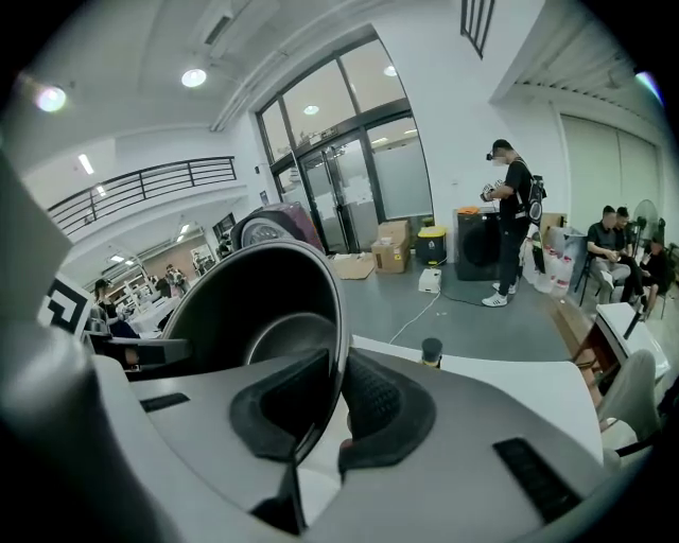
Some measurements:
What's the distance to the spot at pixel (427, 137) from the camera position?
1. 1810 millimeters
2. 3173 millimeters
1. 1810 millimeters
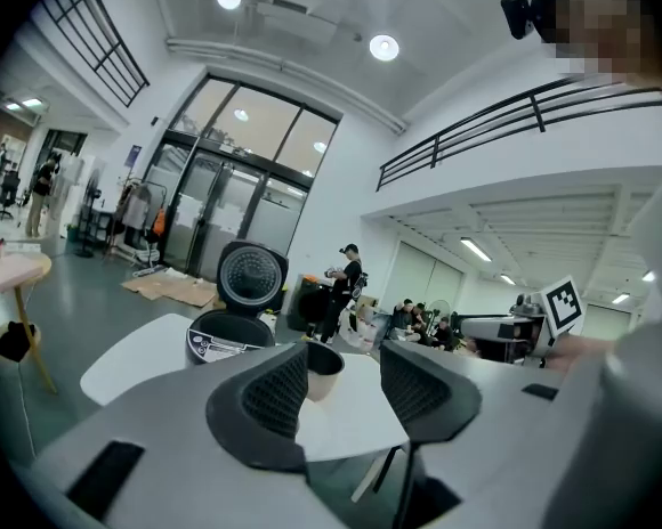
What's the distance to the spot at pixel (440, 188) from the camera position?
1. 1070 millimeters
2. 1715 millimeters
2. 1715 millimeters
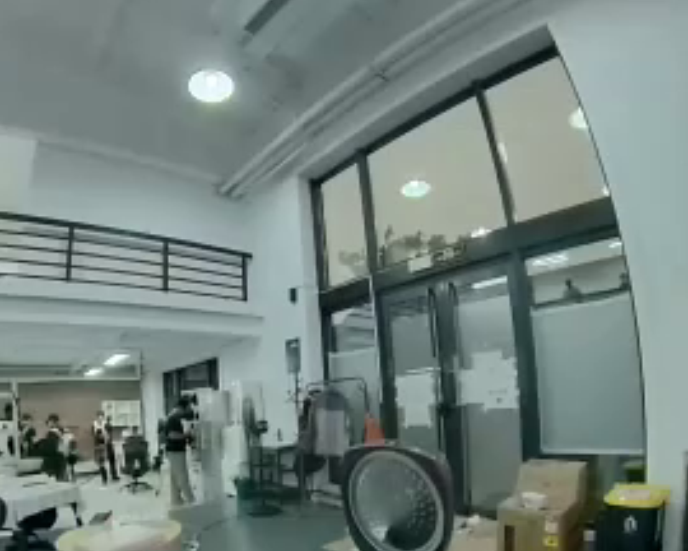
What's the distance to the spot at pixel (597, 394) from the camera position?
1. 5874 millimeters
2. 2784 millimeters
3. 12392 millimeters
2. 2784 millimeters
